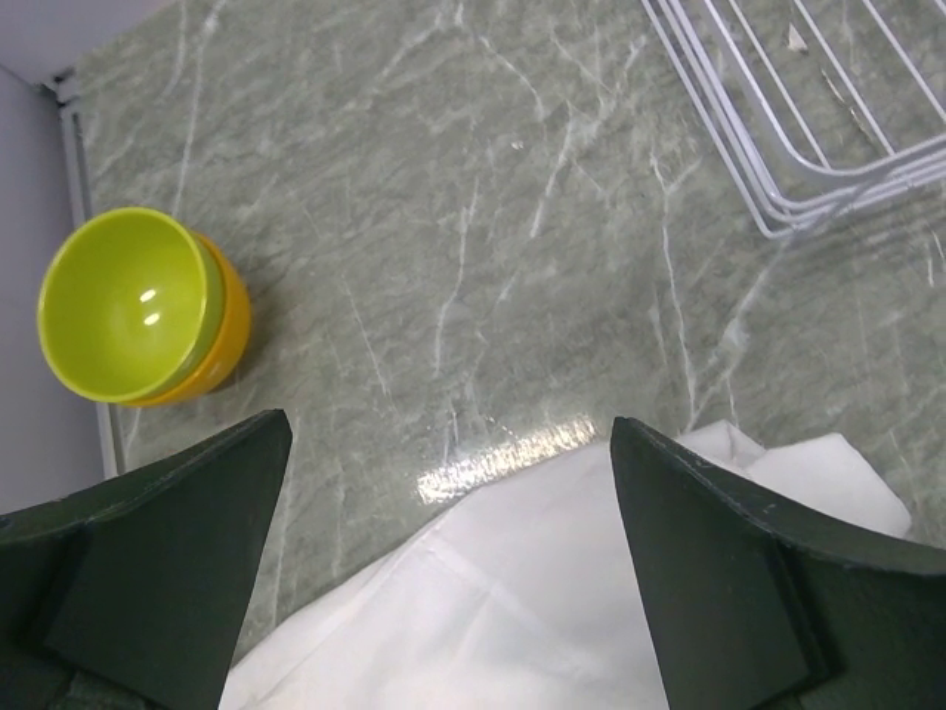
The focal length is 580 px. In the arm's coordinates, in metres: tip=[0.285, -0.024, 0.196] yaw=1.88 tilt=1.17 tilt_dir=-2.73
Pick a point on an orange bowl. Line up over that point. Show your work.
Orange bowl: at (225, 354)
Where the gripper would land: (534, 474)
Error right in the picture ≈ -0.178 m
Error up in the picture ≈ 0.070 m
Picture right, in the arm's axes = (cos(yaw), sin(yaw)) = (cos(1.88), sin(1.88)) = (-0.304, 0.953)
Picture up, in the arm's axes = (-sin(yaw), cos(yaw)) = (-0.953, -0.304)
Move = error right × picture right + error up × picture up = -0.178 × (-0.304, 0.953) + 0.070 × (-0.953, -0.304) = (-0.013, -0.191) m
Target = tip + move = (0.285, -0.024) + (-0.013, -0.191) = (0.272, -0.215) m
Distance to move = √((-0.013)² + (-0.191)²) = 0.191 m
Already lined up (within 0.02 m)? 0.191 ≥ 0.02, so no
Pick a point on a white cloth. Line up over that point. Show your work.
White cloth: at (507, 605)
Where the gripper would land: (534, 474)
Error right in the picture ≈ -0.013 m
Error up in the picture ≈ -0.062 m
Picture right, in the arm's axes = (cos(yaw), sin(yaw)) = (cos(1.88), sin(1.88)) = (-0.304, 0.953)
Picture up, in the arm's axes = (-sin(yaw), cos(yaw)) = (-0.953, -0.304)
Move = error right × picture right + error up × picture up = -0.013 × (-0.304, 0.953) + (-0.062) × (-0.953, -0.304) = (0.063, 0.006) m
Target = tip + move = (0.285, -0.024) + (0.063, 0.006) = (0.348, -0.018) m
Distance to move = √(0.063² + 0.006²) = 0.063 m
Already lined up (within 0.02 m)? 0.063 ≥ 0.02, so no
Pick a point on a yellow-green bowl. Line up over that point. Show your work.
Yellow-green bowl: at (129, 314)
Where the gripper would land: (534, 474)
Error right in the picture ≈ -0.255 m
Error up in the picture ≈ 0.101 m
Picture right, in the arm's axes = (cos(yaw), sin(yaw)) = (cos(1.88), sin(1.88)) = (-0.304, 0.953)
Picture up, in the arm's axes = (-sin(yaw), cos(yaw)) = (-0.953, -0.304)
Move = error right × picture right + error up × picture up = -0.255 × (-0.304, 0.953) + 0.101 × (-0.953, -0.304) = (-0.019, -0.274) m
Target = tip + move = (0.285, -0.024) + (-0.019, -0.274) = (0.266, -0.298) m
Distance to move = √((-0.019)² + (-0.274)²) = 0.275 m
Already lined up (within 0.02 m)? 0.275 ≥ 0.02, so no
